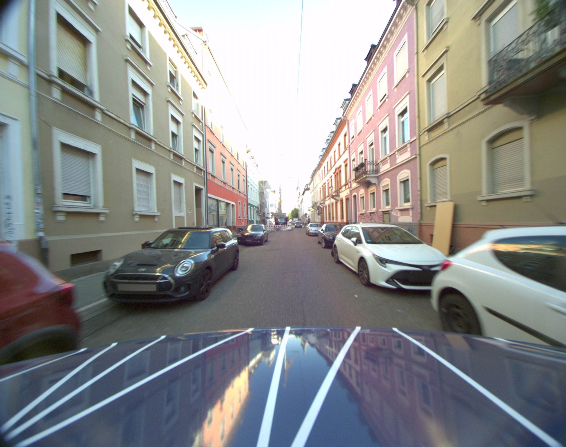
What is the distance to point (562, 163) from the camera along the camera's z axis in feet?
14.3

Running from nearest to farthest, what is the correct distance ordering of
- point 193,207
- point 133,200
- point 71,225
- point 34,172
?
1. point 34,172
2. point 71,225
3. point 133,200
4. point 193,207

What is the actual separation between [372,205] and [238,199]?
1442cm

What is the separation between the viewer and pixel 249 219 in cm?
2954

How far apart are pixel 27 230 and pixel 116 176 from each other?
118 inches

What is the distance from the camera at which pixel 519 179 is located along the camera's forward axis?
17.7 ft

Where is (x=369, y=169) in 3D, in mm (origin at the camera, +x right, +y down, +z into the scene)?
(6509, -4008, 15339)

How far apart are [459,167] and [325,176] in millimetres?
27305

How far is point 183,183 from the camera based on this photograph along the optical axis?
38.3 feet

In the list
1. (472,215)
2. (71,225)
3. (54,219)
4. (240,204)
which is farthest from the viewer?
(240,204)

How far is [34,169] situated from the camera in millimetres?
4915

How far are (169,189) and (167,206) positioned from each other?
89 cm

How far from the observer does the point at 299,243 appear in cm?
1552

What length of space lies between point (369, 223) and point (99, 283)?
605 inches

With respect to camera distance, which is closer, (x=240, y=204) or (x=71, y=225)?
(x=71, y=225)

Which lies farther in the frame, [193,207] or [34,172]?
[193,207]

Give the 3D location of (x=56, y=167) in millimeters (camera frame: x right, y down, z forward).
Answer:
(-5791, -1420, 5477)

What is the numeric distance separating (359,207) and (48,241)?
17720 millimetres

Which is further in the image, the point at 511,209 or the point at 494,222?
the point at 494,222

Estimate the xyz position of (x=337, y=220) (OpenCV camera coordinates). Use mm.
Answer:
(7090, -300, 26568)

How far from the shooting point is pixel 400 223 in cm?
1120

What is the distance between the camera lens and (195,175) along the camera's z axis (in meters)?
13.0

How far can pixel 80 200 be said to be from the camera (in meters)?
6.20
